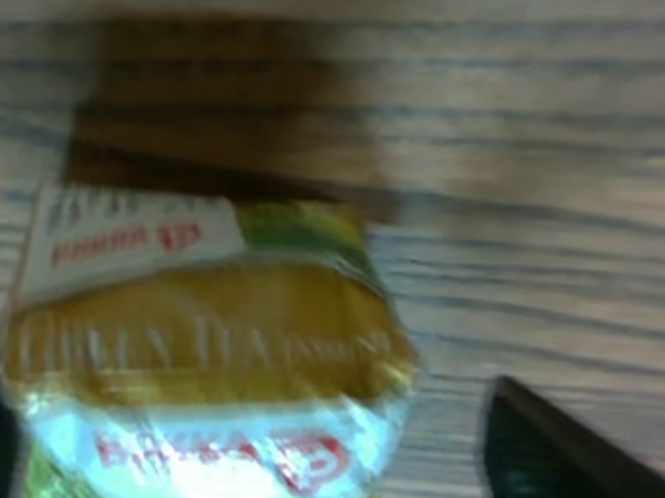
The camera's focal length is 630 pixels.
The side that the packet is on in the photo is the left.
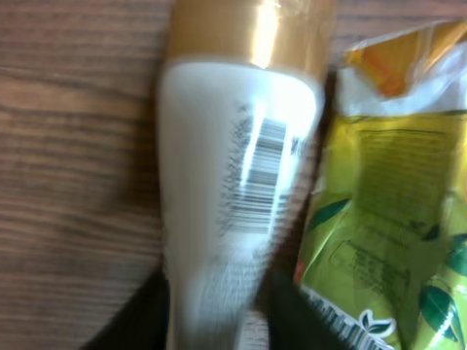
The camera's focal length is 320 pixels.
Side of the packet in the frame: right.
